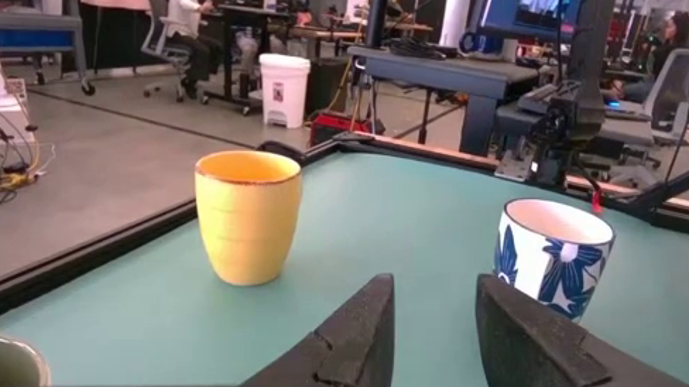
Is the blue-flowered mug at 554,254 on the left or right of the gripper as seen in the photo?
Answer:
right
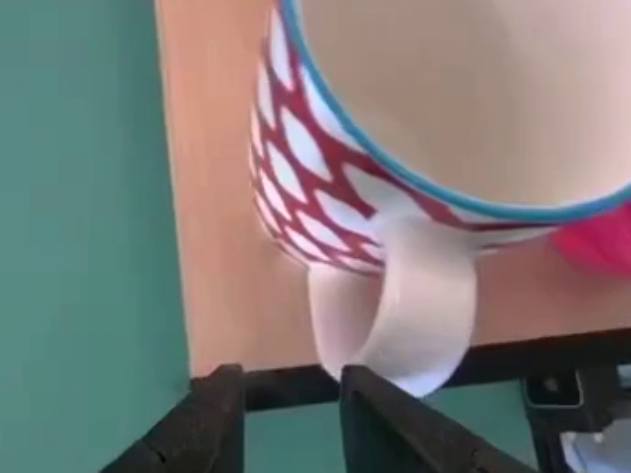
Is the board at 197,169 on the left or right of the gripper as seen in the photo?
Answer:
left
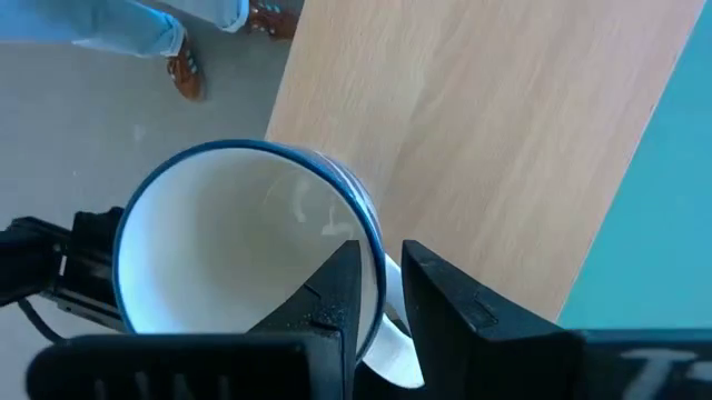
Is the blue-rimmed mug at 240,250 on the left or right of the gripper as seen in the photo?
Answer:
left
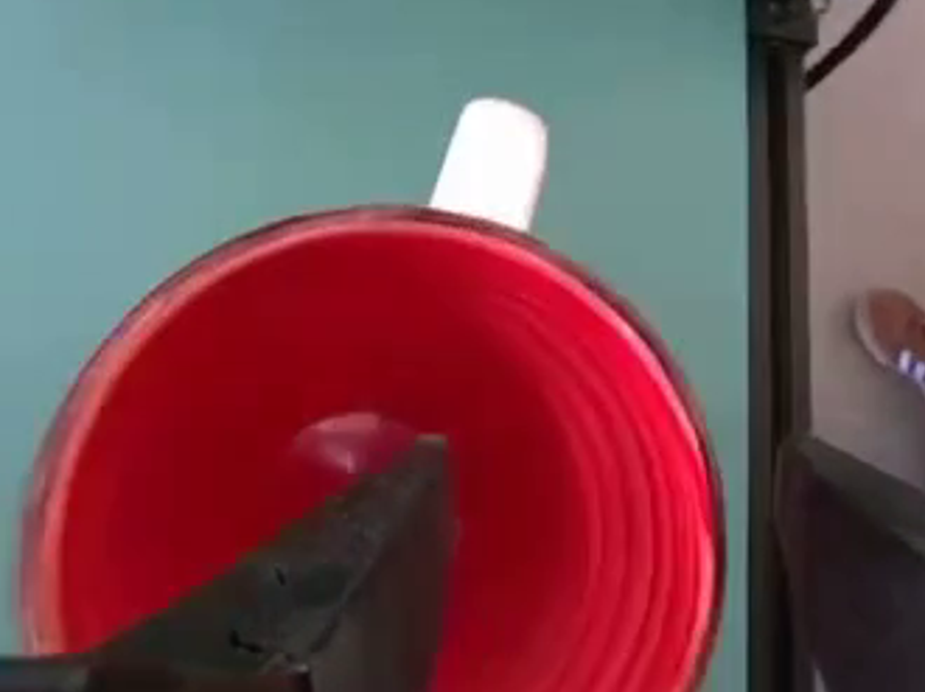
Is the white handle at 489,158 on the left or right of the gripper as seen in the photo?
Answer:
left
